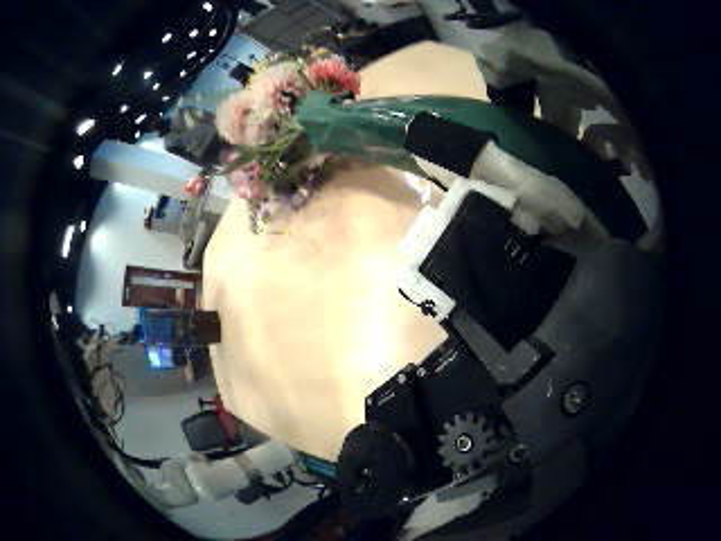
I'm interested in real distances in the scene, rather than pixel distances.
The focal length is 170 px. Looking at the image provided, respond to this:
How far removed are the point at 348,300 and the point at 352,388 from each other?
114 millimetres

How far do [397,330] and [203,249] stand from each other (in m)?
4.078

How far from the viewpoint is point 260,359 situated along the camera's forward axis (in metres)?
0.299

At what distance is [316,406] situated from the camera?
0.210 meters

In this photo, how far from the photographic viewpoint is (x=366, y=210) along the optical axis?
205 mm

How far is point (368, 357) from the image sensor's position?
18.0cm

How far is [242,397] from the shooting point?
1.160ft

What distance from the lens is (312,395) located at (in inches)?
8.55

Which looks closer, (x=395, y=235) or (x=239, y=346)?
(x=395, y=235)

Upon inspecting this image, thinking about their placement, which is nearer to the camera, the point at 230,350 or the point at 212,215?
the point at 230,350

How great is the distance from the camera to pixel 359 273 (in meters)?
0.199

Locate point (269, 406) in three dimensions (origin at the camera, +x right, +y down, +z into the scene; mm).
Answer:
(-187, 309, 278)

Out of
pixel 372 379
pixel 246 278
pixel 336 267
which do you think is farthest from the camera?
pixel 246 278

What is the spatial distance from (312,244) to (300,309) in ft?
0.328

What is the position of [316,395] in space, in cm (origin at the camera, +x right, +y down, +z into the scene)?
(-5.7, 19.4, 21.3)

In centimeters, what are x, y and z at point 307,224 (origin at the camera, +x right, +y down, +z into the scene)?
(-7.4, -6.7, 26.0)

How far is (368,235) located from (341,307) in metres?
0.094

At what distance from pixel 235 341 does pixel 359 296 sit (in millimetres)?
407

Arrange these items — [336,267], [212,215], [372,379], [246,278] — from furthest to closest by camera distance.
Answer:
[212,215]
[246,278]
[336,267]
[372,379]

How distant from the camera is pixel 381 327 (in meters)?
0.177

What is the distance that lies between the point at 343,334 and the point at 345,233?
12.8cm

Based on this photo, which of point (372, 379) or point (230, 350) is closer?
point (372, 379)

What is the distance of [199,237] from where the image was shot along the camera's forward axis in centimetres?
245.1
